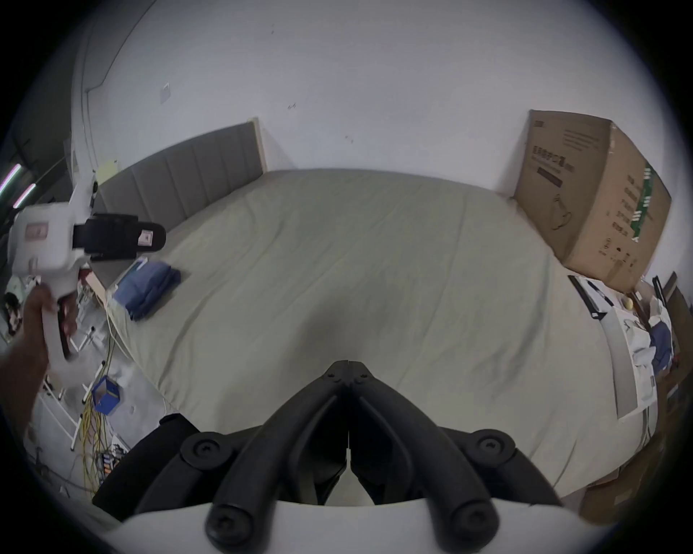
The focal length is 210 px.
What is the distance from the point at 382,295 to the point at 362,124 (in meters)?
0.960

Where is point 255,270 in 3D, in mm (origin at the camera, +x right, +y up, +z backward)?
(-200, 15, -424)

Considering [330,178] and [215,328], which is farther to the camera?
[330,178]

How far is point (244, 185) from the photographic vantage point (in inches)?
40.72

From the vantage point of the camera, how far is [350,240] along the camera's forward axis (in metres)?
0.485

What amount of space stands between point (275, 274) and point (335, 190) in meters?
0.493

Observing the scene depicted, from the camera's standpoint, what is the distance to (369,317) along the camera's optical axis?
1.063 feet

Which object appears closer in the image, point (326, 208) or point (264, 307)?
point (264, 307)

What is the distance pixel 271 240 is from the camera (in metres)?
0.508

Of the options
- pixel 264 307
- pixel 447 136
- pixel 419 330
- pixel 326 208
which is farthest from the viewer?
pixel 447 136

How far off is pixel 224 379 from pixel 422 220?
0.596 m

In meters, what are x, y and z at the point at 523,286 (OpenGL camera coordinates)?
(0.397, -0.020, -0.349)

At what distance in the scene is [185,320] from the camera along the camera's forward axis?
1.077 ft

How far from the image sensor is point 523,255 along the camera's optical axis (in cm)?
43.0

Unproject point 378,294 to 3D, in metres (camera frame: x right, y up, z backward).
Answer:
(0.057, -0.030, -0.358)

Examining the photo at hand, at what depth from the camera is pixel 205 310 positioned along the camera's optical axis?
0.347 metres

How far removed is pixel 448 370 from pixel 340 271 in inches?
10.34

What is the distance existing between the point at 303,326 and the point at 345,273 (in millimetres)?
138

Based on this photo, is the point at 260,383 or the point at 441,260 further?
the point at 441,260

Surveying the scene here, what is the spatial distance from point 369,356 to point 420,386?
83 mm

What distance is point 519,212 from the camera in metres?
0.651

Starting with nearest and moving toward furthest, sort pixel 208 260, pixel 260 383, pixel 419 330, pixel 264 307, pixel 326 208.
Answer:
pixel 260 383
pixel 419 330
pixel 264 307
pixel 208 260
pixel 326 208

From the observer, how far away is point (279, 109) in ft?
2.945
